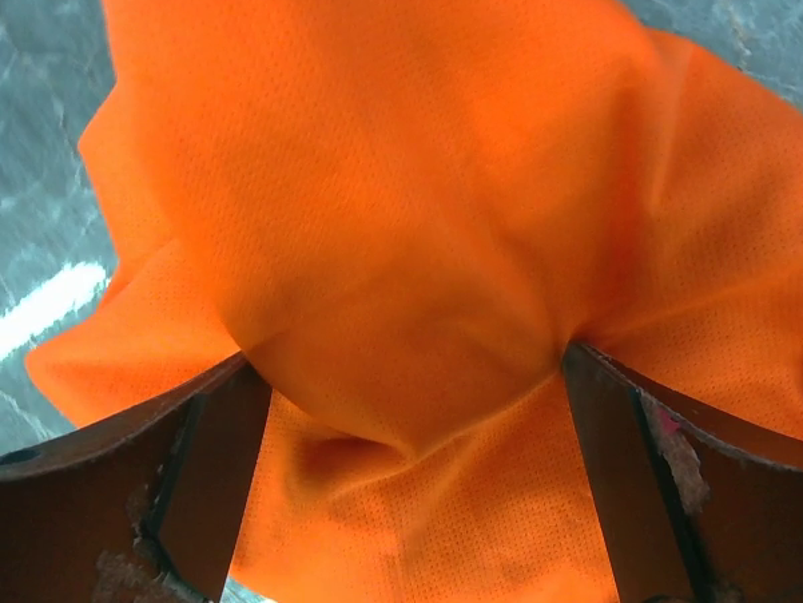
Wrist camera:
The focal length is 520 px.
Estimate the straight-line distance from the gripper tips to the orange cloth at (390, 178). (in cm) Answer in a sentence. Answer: Distance from the claw tips to the orange cloth at (390, 178) is estimated at 5.5 cm.
